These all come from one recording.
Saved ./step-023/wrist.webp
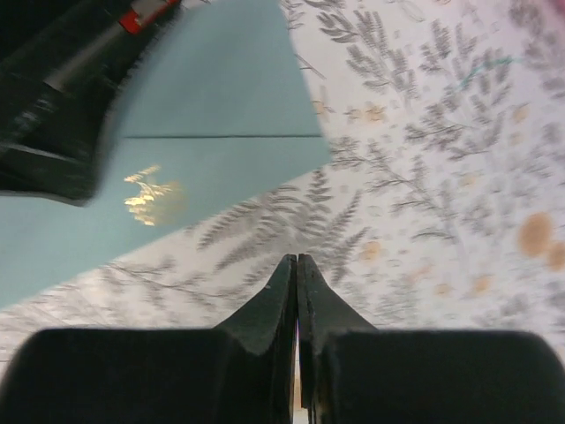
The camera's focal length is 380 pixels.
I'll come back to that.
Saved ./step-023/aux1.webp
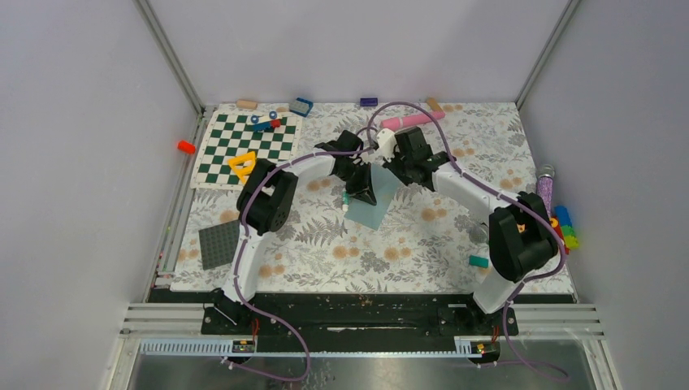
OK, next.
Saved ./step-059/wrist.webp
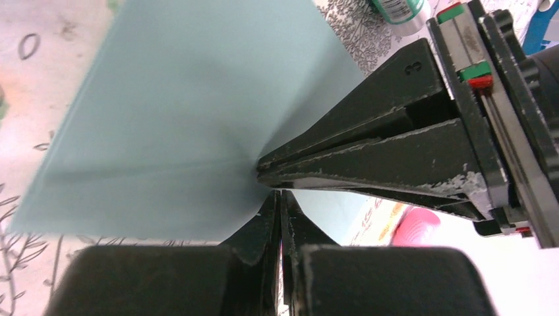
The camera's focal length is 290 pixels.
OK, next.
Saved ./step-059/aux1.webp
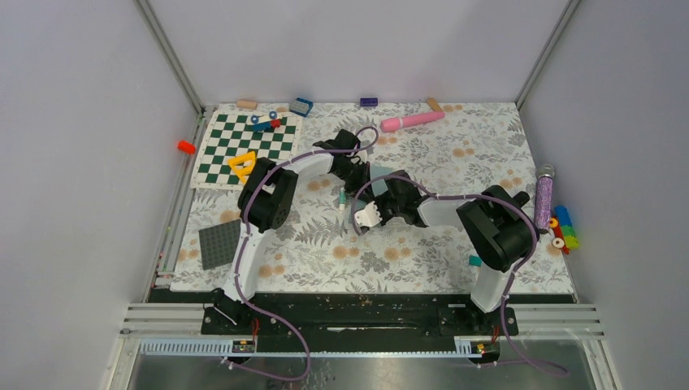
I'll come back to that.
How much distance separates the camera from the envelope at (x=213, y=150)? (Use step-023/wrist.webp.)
About 0.230 m.

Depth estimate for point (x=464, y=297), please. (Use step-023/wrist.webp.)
About 0.312 m.

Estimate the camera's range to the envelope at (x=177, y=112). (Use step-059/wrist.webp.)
About 0.094 m.

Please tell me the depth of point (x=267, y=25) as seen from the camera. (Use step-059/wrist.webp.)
About 0.102 m.

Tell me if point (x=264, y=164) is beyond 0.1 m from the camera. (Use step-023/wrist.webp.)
Yep.

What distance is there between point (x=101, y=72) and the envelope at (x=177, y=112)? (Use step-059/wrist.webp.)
About 0.025 m.

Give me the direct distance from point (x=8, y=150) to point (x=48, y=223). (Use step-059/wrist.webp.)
About 0.025 m.

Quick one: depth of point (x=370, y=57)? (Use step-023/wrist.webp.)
About 0.247 m.

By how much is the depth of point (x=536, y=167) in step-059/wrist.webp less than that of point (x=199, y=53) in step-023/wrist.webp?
0.143 m.

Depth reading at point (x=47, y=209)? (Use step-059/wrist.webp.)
About 0.081 m.

